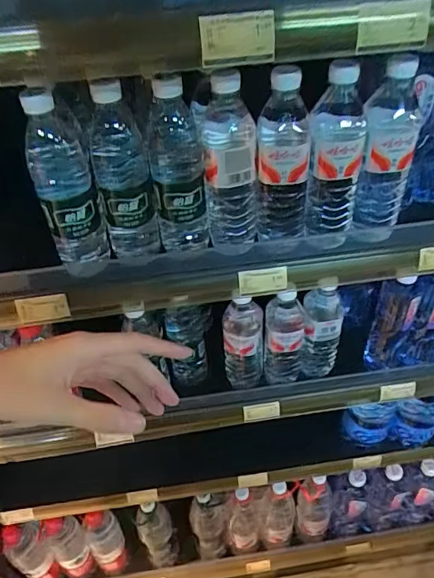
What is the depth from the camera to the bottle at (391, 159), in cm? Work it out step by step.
Opposite edges: (398, 54), (379, 241)
Real span across the view ~ 23.5 cm
Span in pixels = sqrt((398 - 379)**2 + (241 - 54)**2) = 188 px
Focal length ~ 460 px
Depth = focal length * real span / span in pixels = 460 * 23.5 / 188 = 57.5 cm
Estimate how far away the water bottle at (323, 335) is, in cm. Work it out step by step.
Opposite edges: (324, 280), (322, 377)
Real span across the view ~ 16.9 cm
Span in pixels = sqrt((324 - 322)**2 + (377 - 280)**2) = 97 px
Depth = focal length * real span / span in pixels = 460 * 16.9 / 97 = 80.1 cm
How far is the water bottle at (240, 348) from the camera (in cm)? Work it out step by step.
Opposite edges: (243, 297), (242, 389)
Real span across the view ~ 15.8 cm
Span in pixels = sqrt((243 - 242)**2 + (389 - 297)**2) = 92 px
Depth = focal length * real span / span in pixels = 460 * 15.8 / 92 = 79.0 cm
